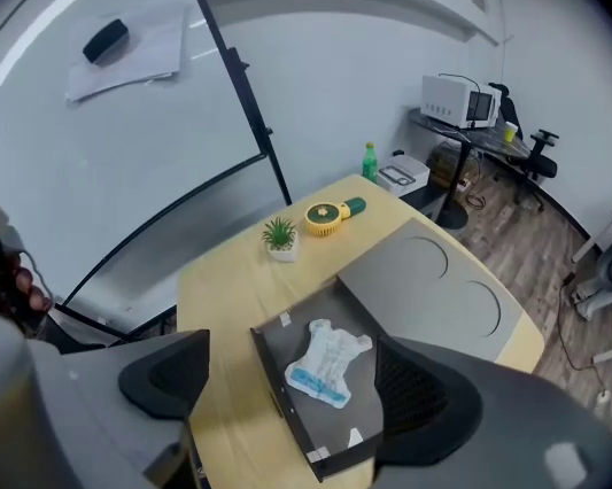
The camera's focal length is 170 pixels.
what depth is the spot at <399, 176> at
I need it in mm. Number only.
706
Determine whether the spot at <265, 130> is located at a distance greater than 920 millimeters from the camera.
no
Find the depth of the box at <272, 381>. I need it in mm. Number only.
190
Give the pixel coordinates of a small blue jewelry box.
no small blue jewelry box in this image
